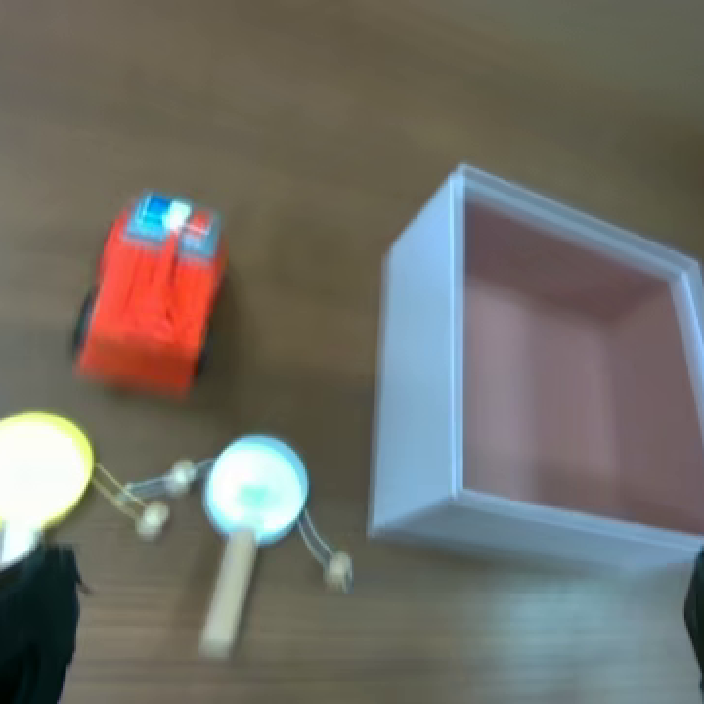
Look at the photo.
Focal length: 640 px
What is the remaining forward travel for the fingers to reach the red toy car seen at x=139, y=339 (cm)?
About 17.1 cm.
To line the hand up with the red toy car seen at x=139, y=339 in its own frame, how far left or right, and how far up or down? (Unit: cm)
Left 10.3 cm, then down 4.0 cm.
